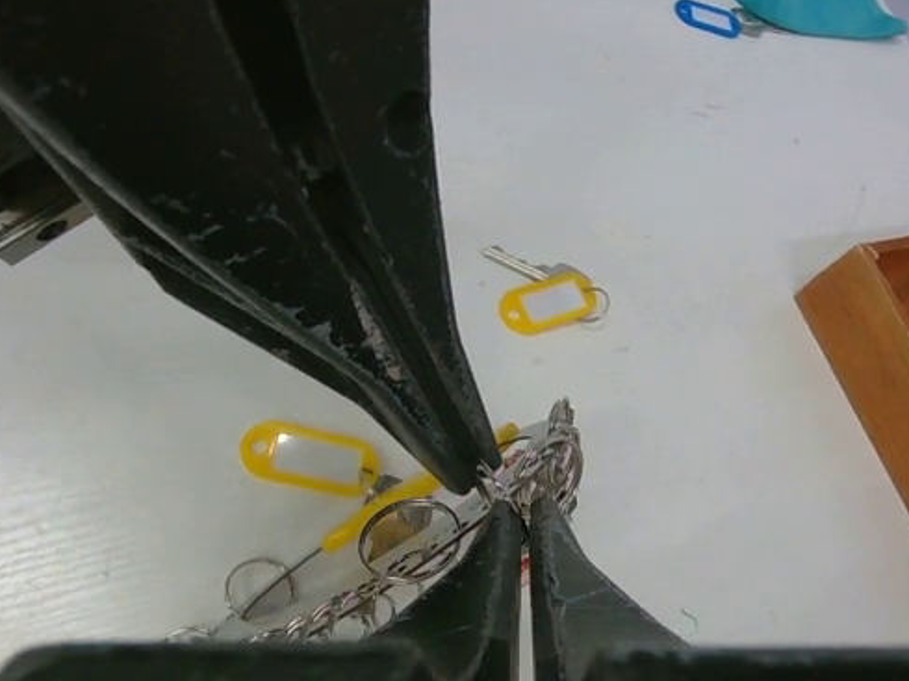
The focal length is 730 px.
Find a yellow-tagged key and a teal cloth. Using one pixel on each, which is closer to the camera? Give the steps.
Yellow-tagged key: at (295, 455), depth ≈ 25.8 cm
Teal cloth: at (815, 10), depth ≈ 51.0 cm
Compare the depths: 25.8 < 51.0
Closer to the camera: yellow-tagged key
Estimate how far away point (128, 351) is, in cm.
25.2
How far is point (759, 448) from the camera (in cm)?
33.9
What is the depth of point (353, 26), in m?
0.08
